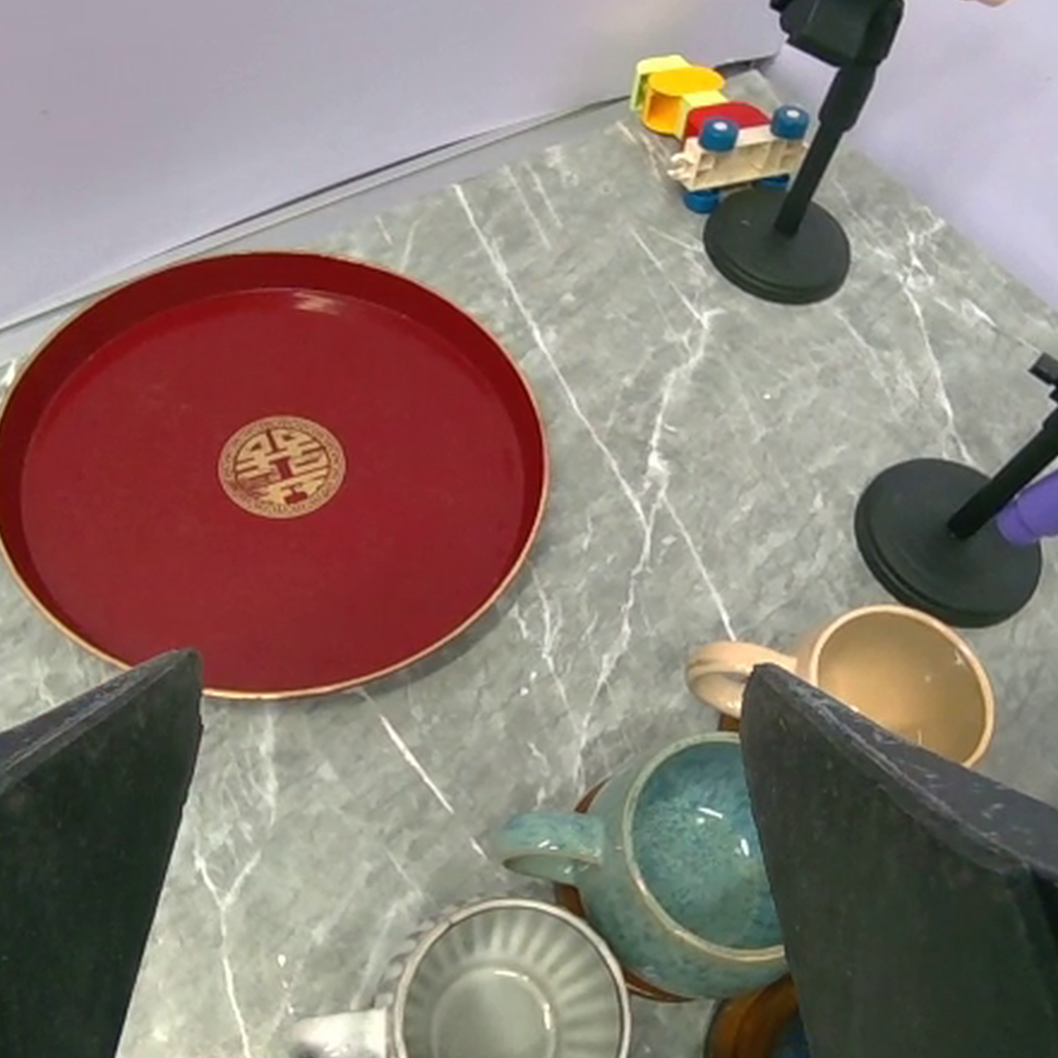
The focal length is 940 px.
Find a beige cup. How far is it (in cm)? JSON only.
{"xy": [891, 663], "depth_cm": 46.6}
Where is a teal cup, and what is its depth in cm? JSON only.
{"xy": [663, 855], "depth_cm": 44.3}
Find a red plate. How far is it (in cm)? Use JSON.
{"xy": [267, 464], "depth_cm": 53.9}
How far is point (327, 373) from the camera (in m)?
0.58
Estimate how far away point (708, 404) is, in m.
0.61
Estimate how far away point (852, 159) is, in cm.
76.7
